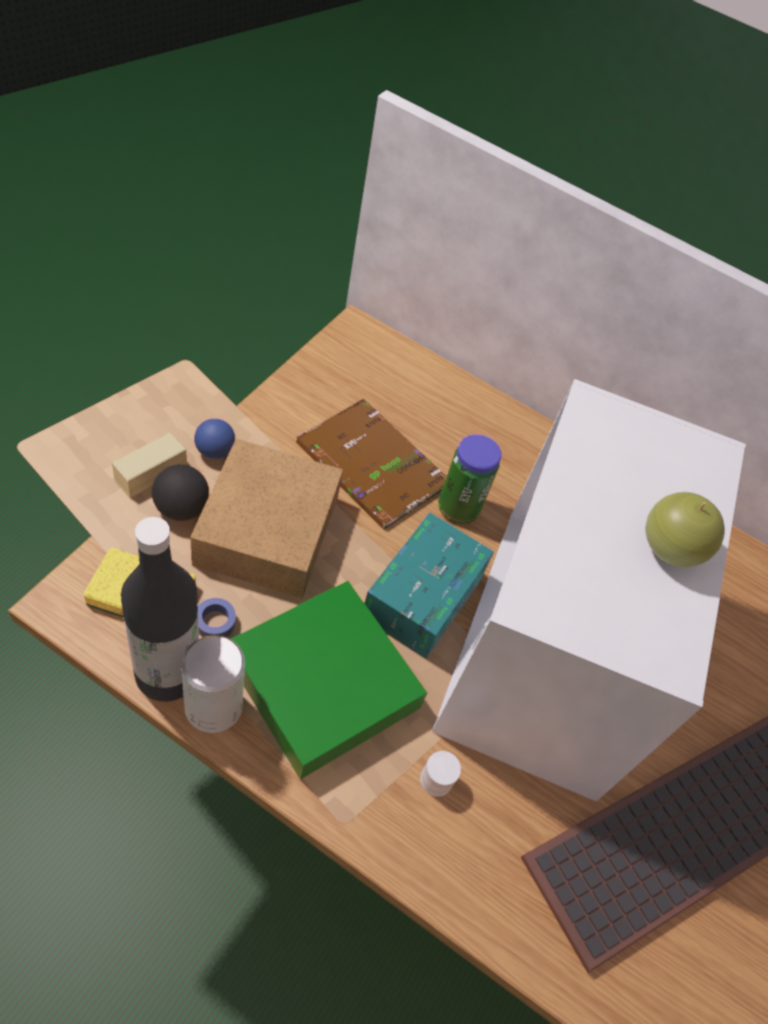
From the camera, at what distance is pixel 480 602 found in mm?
1166

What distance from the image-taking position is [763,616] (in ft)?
4.038

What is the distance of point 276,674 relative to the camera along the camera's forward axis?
1021 millimetres

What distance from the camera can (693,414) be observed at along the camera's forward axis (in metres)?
1.235

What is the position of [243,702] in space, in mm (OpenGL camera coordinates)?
(-165, -224, -1045)

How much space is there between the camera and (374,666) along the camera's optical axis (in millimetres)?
1045

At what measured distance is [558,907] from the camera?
95.3cm

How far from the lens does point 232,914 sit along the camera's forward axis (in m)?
1.768

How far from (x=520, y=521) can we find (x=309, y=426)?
33.5 centimetres

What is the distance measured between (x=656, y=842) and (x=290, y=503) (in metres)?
0.590

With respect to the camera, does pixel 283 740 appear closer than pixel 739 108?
Yes

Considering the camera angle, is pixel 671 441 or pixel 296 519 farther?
pixel 296 519

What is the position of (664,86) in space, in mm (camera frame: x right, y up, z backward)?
(1249, 1895, -3963)

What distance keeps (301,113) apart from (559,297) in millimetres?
2562

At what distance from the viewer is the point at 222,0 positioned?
11.541 ft

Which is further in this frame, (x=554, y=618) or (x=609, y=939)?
(x=609, y=939)

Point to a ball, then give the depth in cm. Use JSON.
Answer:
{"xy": [214, 438], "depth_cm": 119.9}

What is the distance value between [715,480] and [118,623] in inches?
28.13
